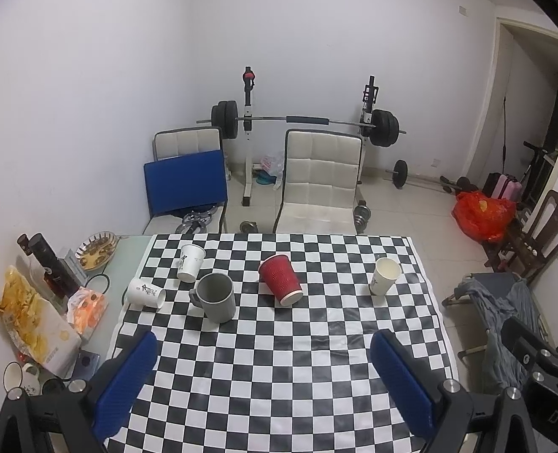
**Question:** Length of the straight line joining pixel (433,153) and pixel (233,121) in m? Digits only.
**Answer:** 2.2

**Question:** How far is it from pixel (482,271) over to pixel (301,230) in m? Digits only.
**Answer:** 1.8

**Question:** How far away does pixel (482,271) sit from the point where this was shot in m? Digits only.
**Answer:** 1.7

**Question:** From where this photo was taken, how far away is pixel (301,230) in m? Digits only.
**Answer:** 1.3

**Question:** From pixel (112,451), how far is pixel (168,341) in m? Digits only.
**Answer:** 0.3

